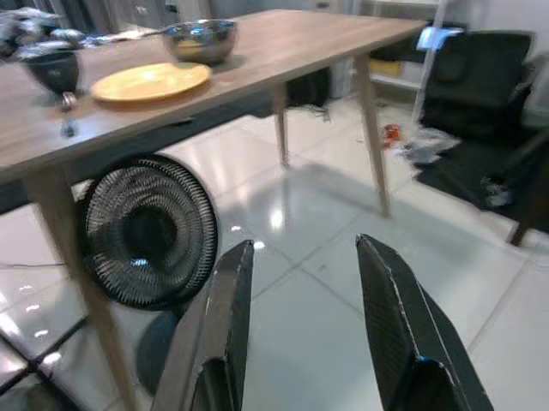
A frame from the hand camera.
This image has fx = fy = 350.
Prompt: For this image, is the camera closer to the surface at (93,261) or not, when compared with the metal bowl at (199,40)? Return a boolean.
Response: true

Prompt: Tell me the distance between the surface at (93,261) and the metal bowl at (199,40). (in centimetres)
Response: About 43.0 cm.

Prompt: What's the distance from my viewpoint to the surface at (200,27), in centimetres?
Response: Approximately 70.1 cm.

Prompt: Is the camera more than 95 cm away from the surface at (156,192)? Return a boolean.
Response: false

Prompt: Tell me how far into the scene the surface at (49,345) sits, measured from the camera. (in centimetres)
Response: It's about 92.2 cm away.

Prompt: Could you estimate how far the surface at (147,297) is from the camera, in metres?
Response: About 0.604 m.

